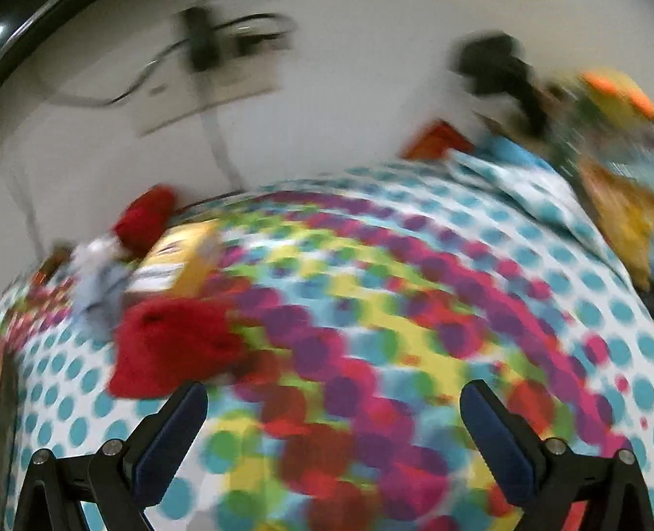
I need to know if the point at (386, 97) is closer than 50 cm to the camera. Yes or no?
yes
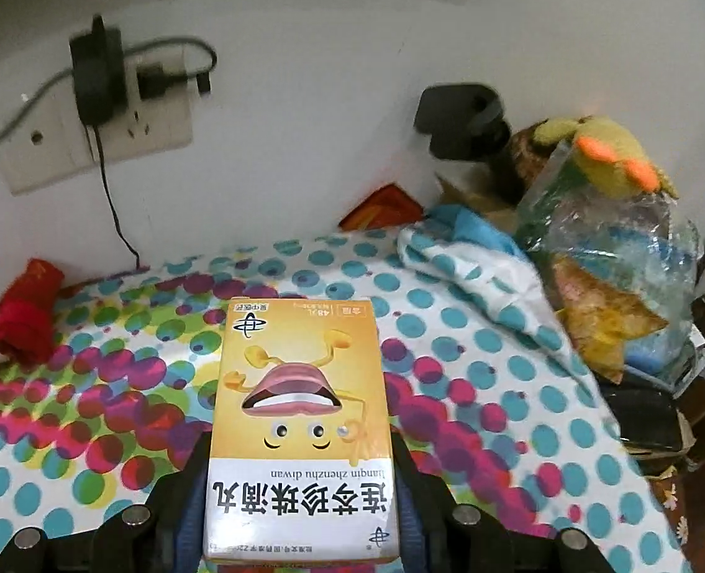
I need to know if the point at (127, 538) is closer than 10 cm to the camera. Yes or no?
yes
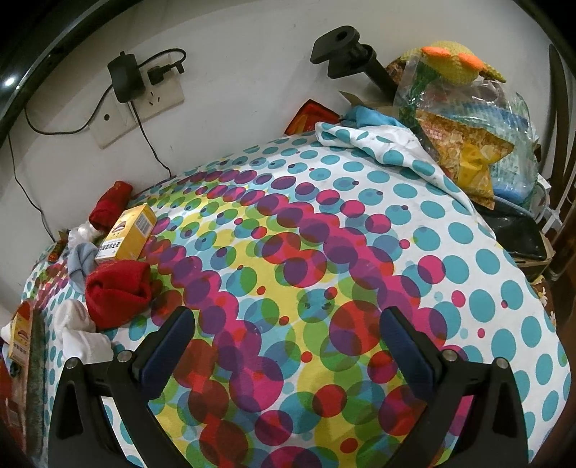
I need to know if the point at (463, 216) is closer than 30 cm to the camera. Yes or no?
yes
